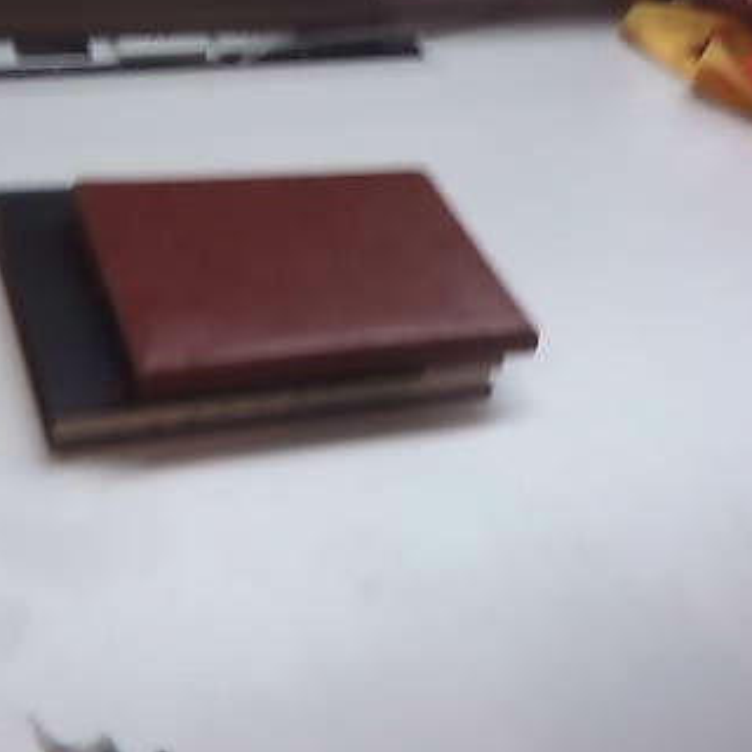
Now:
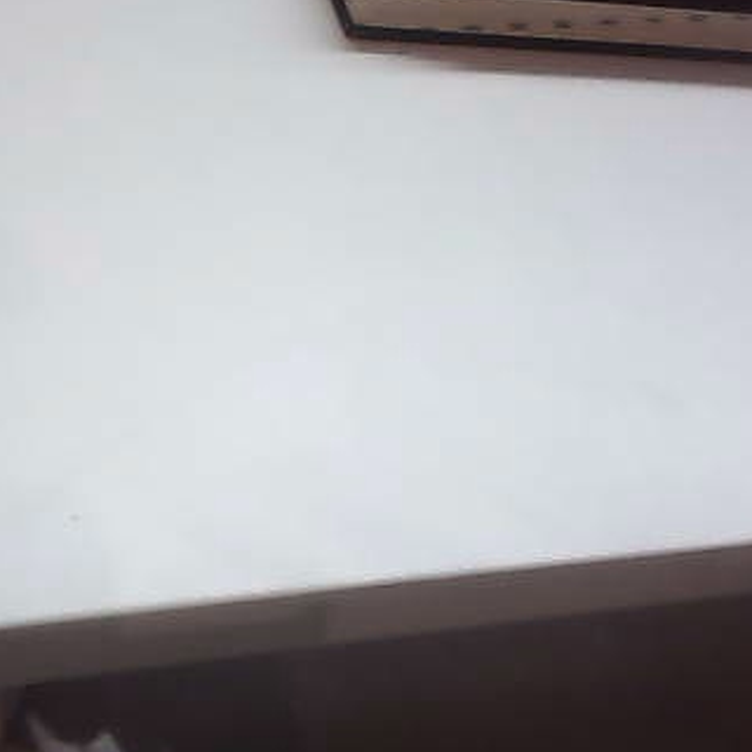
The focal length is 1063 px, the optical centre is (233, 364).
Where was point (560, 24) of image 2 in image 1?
[224, 411]
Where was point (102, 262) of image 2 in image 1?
out of view
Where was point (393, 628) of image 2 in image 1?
out of view
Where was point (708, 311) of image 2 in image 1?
[330, 715]
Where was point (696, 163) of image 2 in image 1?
[332, 541]
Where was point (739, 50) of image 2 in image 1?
[371, 399]
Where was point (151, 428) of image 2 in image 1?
out of view
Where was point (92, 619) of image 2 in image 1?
out of view
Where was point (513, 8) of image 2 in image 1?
[185, 409]
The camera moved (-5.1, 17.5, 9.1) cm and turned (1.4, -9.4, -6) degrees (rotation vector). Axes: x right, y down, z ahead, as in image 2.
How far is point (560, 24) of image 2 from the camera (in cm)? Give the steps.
Same point in image 1: (224, 411)
Lens distortion: small
With the camera's turn undone = (224, 411) rotated by (-1.4, 9.4, 6) degrees = (393, 446)
Parallax in y = 446 − 24 = 422 px
Pixels from centre = 446 − 364 = 82 px
Depth = (focal length × move down − pixels from centre × move ahead) ÷ parallax = (1063 × 17.5 − 82 × 9.1) ÷ 422 = (18602.5 − 746.2) ÷ 422 = 17856.3 ÷ 422 = 42.3 cm
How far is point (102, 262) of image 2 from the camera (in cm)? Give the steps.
Same point in image 1: out of view, so can't triangulate
Estimated depth ≈ 30.1 cm
